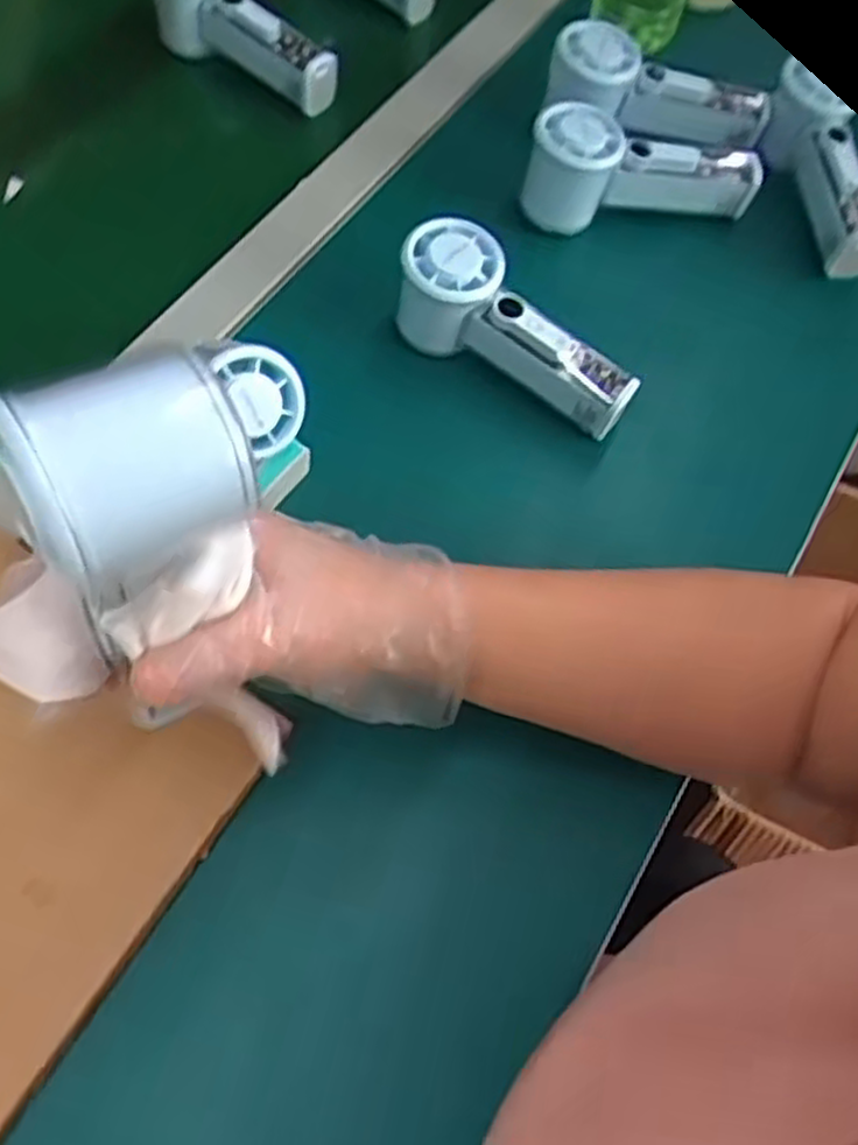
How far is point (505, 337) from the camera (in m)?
0.493
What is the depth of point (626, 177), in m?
0.575
